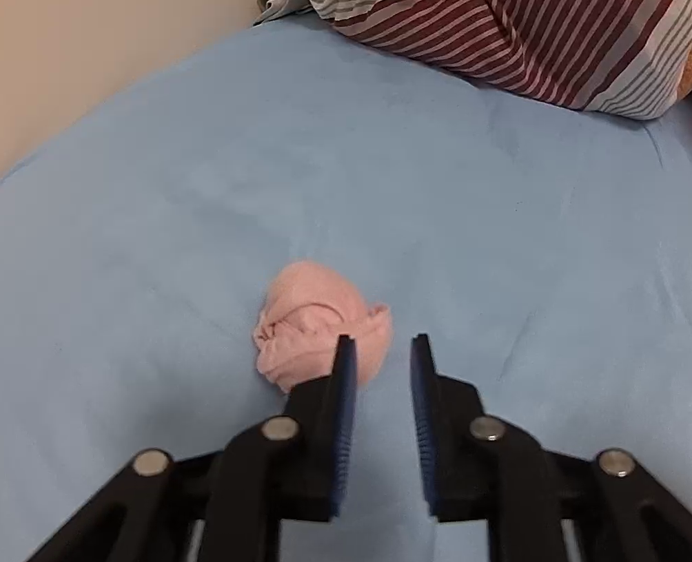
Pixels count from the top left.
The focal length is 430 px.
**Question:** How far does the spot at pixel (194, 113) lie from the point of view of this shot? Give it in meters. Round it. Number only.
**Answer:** 0.35

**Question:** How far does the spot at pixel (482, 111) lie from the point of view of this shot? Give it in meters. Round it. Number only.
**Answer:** 0.36

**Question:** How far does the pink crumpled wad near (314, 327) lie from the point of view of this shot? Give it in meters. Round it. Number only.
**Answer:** 0.18

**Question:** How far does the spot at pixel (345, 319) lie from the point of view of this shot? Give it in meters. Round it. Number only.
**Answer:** 0.19

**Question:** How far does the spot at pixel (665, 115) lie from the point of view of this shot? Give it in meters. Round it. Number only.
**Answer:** 0.39

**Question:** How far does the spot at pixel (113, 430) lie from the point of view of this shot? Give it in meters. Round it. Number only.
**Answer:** 0.19

